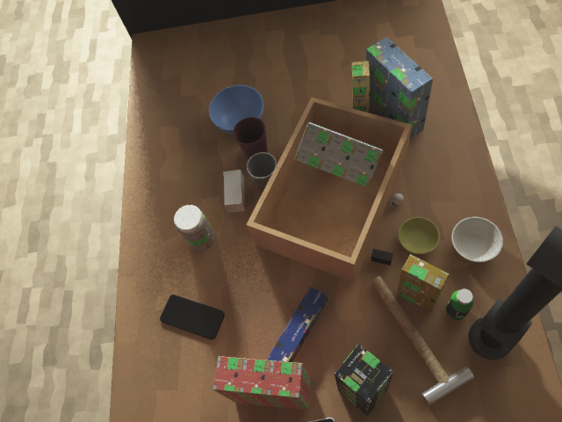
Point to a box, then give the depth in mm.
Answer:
(262, 382), 967 mm

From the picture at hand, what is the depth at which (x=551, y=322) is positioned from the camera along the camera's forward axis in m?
1.928

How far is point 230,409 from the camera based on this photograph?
45.09 inches

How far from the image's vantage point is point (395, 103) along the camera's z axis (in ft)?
4.266

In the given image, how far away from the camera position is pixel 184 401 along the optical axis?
1.165 meters

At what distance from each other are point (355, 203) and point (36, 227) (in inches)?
66.43

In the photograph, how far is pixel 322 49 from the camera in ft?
5.118

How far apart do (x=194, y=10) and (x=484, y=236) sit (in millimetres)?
1077

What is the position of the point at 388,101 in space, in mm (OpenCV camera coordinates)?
(270, -274, 1328)

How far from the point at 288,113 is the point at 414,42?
0.425 metres

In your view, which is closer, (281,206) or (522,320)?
(522,320)

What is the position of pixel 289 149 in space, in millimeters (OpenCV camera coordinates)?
(20, -149, 1278)

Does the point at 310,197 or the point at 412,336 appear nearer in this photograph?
the point at 412,336

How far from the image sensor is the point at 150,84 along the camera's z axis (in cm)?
158.8

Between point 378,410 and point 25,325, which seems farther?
point 25,325

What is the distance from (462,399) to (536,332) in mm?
218

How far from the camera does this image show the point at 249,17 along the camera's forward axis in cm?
165.8

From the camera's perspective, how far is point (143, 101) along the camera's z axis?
1562mm
